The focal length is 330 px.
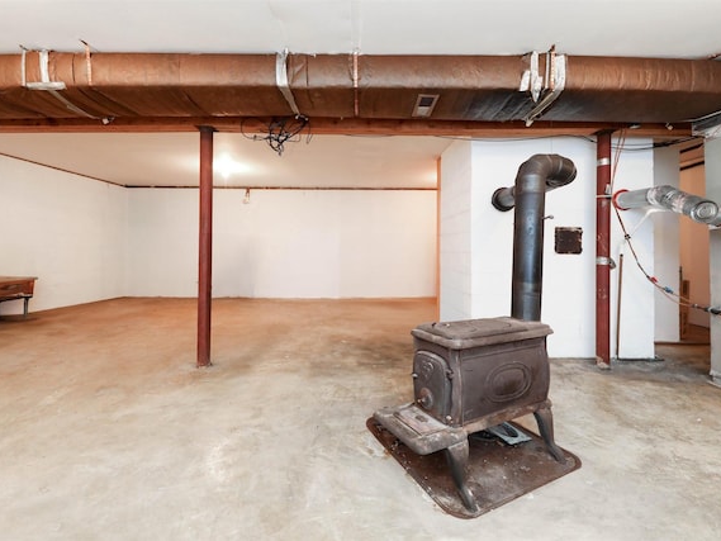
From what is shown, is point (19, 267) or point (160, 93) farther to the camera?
point (19, 267)

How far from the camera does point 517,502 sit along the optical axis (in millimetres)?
1509

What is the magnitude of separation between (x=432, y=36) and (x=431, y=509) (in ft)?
8.90

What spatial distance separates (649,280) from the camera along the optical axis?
338 cm

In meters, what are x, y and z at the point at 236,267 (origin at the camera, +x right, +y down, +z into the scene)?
(-2.87, -0.06, 7.60)

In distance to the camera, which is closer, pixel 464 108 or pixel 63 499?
pixel 63 499

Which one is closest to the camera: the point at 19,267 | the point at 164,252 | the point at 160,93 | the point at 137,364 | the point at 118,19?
the point at 118,19

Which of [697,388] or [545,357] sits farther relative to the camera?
[697,388]

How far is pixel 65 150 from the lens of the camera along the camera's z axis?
4.86m

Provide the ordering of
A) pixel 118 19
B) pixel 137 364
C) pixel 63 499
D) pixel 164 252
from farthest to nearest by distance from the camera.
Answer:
pixel 164 252 → pixel 137 364 → pixel 118 19 → pixel 63 499

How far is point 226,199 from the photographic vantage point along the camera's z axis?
7.46 metres

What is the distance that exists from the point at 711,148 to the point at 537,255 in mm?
2343

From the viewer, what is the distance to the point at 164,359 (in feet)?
11.2

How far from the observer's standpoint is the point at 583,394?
265 cm

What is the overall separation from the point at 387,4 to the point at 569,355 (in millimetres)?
3664

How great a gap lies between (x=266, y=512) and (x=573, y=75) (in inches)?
126

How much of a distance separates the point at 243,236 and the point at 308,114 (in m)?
5.27

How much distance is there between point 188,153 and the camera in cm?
503

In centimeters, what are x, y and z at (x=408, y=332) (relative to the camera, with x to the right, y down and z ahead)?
(67, 87, 459)

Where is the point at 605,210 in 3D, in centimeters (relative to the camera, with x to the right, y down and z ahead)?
(250, -61, 336)

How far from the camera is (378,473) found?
1.71m

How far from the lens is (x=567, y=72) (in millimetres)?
2278

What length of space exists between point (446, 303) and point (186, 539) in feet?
11.9
